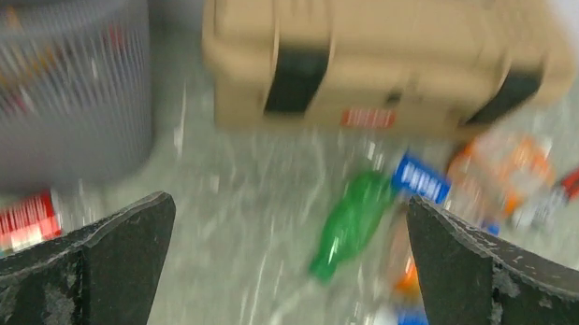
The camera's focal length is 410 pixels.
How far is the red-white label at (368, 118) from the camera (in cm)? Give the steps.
Real size: about 7.4 cm
Opposite edges: (341, 118), (395, 118)
Apparent size = 395 - 341 = 54 px
Depth = focal length * real size / apparent size = 410 * 7.4 / 54 = 56.2 cm
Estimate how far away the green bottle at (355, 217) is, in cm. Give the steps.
Real size: about 15.7 cm
Opposite edges: (318, 279), (382, 173)
Apparent size = sqrt((382 - 318)^2 + (279 - 173)^2) = 124 px
Depth = focal length * real size / apparent size = 410 * 15.7 / 124 = 51.9 cm
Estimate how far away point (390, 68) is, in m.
0.428
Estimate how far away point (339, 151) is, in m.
0.585
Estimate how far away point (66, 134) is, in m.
0.349
